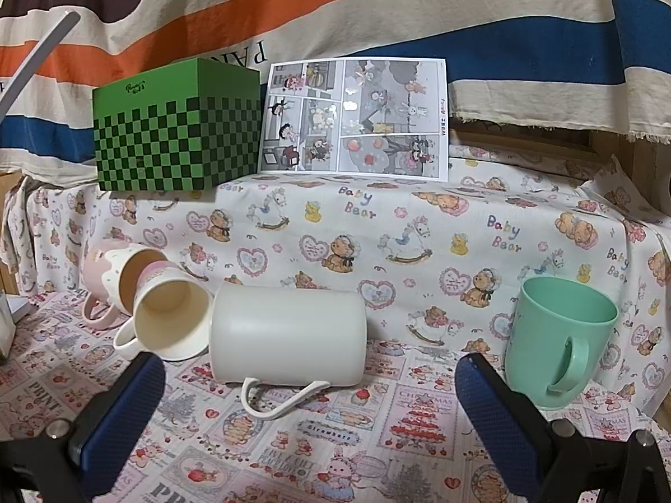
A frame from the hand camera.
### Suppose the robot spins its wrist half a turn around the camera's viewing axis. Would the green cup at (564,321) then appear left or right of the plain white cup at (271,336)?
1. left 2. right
1. left

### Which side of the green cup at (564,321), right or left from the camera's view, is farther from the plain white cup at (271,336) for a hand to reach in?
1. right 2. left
1. right

